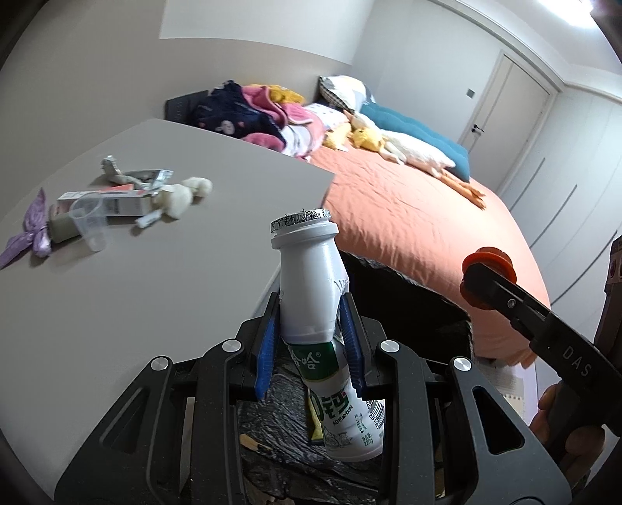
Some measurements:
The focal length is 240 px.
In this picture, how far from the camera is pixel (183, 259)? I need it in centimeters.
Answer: approx. 22.4 centimeters
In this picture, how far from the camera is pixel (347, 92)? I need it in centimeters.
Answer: approx. 155.3 centimeters
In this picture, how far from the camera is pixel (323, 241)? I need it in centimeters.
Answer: approx. 10.8 centimeters
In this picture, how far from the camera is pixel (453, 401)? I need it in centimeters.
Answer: approx. 5.5 centimeters
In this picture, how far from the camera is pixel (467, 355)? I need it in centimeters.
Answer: approx. 31.8 centimeters
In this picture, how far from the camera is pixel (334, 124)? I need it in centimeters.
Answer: approx. 131.2 centimeters
